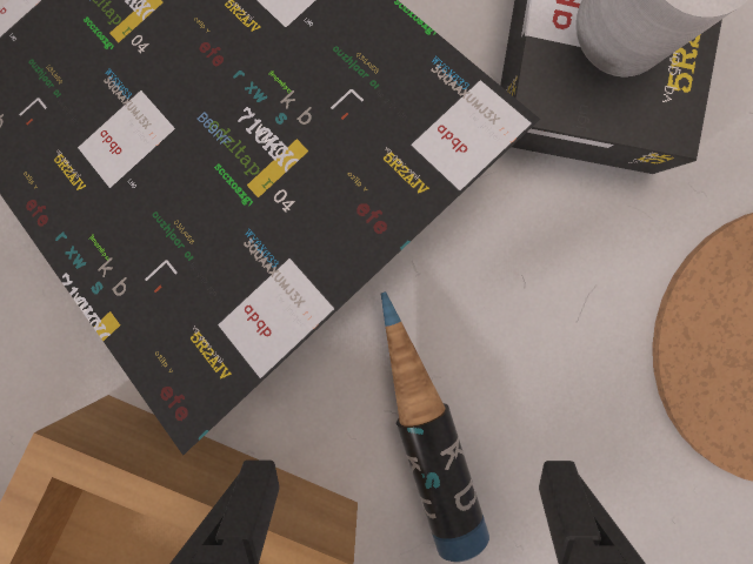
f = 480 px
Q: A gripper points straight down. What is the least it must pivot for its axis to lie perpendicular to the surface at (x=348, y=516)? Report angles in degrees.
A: 90
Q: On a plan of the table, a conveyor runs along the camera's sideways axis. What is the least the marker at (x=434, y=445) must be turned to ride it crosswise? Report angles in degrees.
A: 13
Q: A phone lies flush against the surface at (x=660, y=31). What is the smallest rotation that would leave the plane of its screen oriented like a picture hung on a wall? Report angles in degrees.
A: 0
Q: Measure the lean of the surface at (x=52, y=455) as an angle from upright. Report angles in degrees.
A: 90
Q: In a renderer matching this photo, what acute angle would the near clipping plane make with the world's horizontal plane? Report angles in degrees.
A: 3
